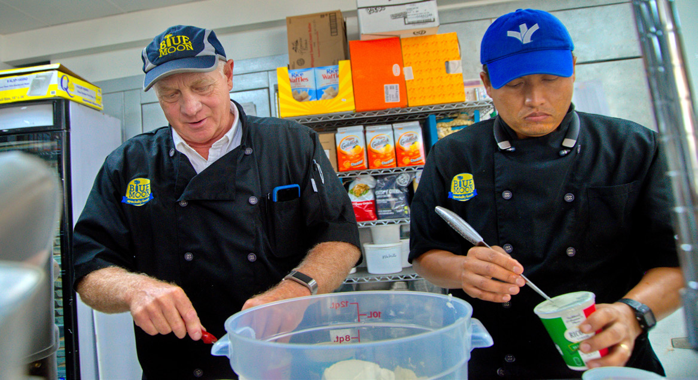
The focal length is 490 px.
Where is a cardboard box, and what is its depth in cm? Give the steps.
Location: (316, 105)
Opposite edges: (279, 99), (353, 91)
Span in pixels = sqrt((353 - 279)**2 + (99 - 91)**2) = 74 px
Real span ~ 34.0 cm
Distance from the camera = focal length * real span / span in pixels = 490 * 34.0 / 74 = 225.1 cm
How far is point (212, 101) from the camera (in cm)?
113.3
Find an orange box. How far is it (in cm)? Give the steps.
Location: (377, 74)
Opposite edges: (373, 40), (381, 109)
Span in pixels = sqrt((381 - 373)**2 + (109 - 40)**2) = 69 px
Real span ~ 31.1 cm
Distance from the camera = focal length * real span / span in pixels = 490 * 31.1 / 69 = 220.9 cm
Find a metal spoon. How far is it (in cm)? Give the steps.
Location: (476, 238)
Opposite edges: (437, 206), (554, 303)
Span in pixels = sqrt((554 - 437)**2 + (303 - 206)**2) = 152 px
Real span ~ 29.0 cm
Distance from the camera = focal length * real span / span in pixels = 490 * 29.0 / 152 = 93.5 cm
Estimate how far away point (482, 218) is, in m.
1.118
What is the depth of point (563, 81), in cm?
102.2
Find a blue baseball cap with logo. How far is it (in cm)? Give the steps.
Location: (526, 46)
Opposite edges: (480, 51), (572, 42)
Span in pixels = sqrt((572 - 480)**2 + (51 - 42)**2) = 92 px
Real span ~ 18.9 cm
Distance from the camera = focal length * real span / span in pixels = 490 * 18.9 / 92 = 100.7 cm
